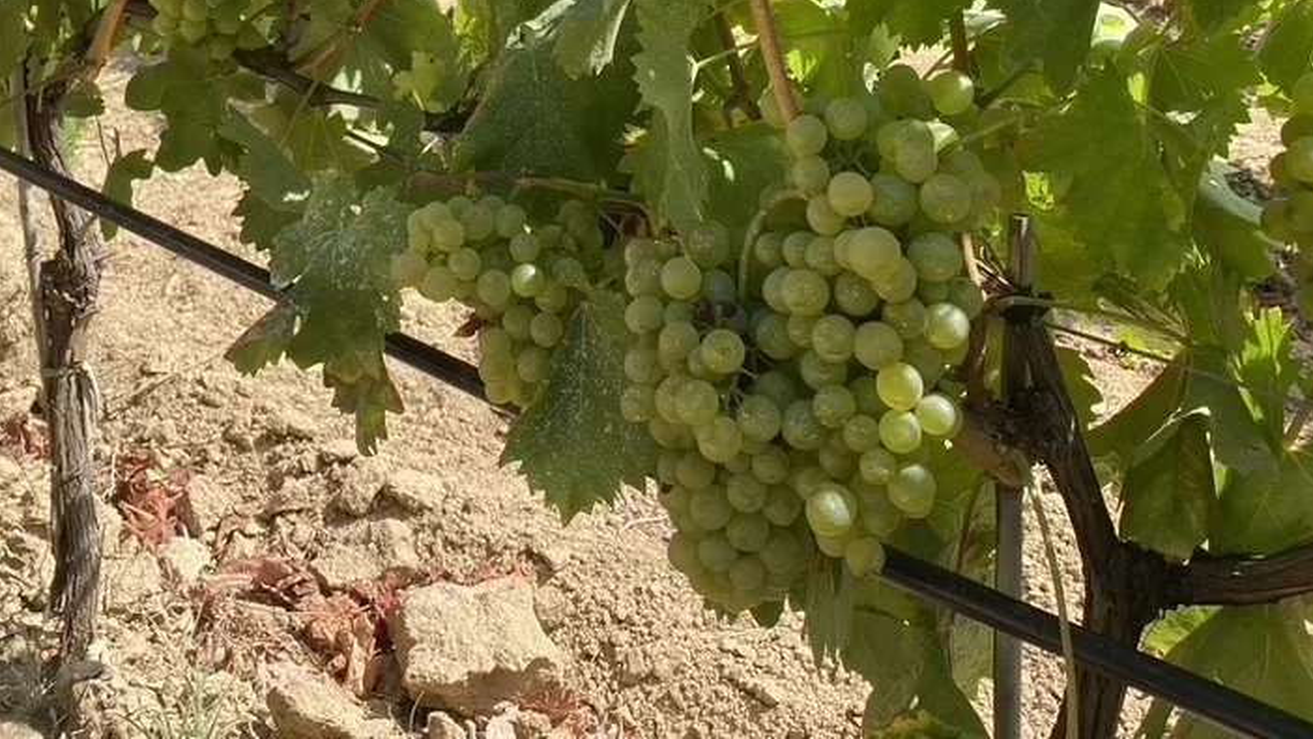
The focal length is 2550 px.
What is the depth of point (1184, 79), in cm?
130.9
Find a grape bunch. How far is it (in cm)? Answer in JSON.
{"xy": [814, 343], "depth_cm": 107.5}
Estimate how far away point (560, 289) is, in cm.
119.8
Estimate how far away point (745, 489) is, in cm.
109.5
